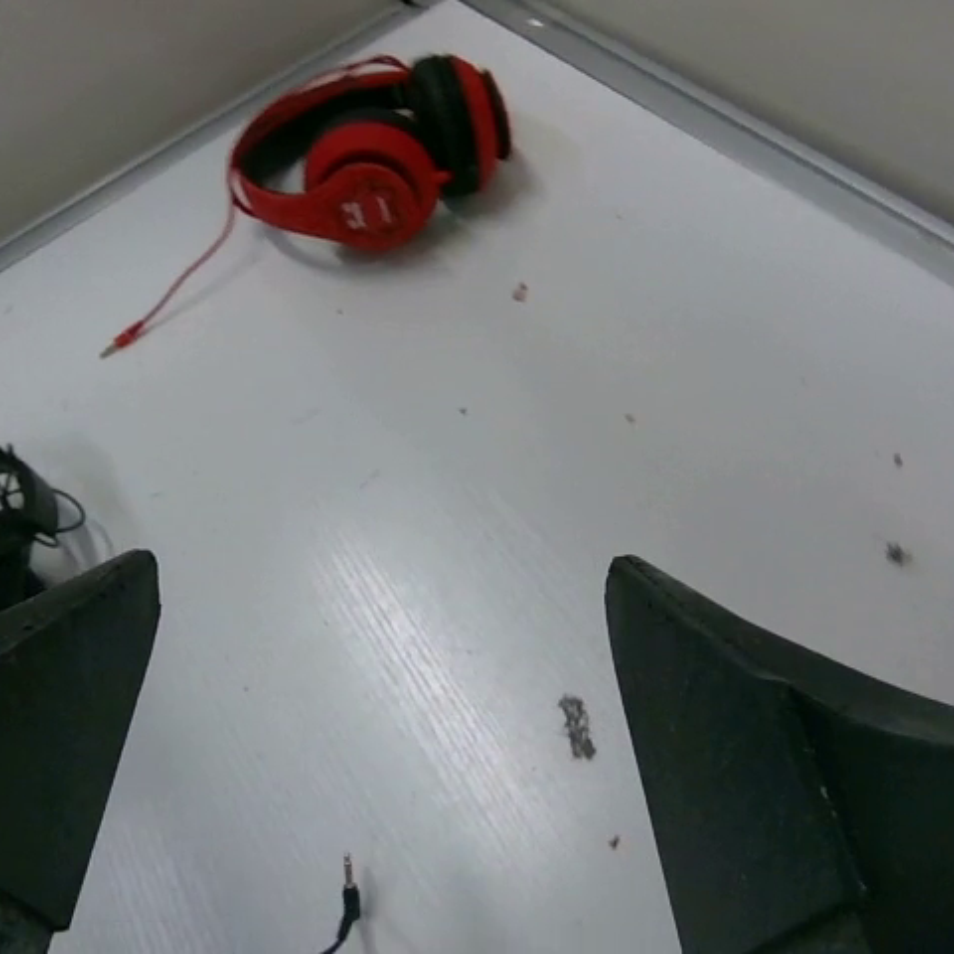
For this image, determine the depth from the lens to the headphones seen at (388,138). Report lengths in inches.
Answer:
18.4 inches.
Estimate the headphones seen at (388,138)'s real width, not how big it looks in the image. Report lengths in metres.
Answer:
0.177 metres.
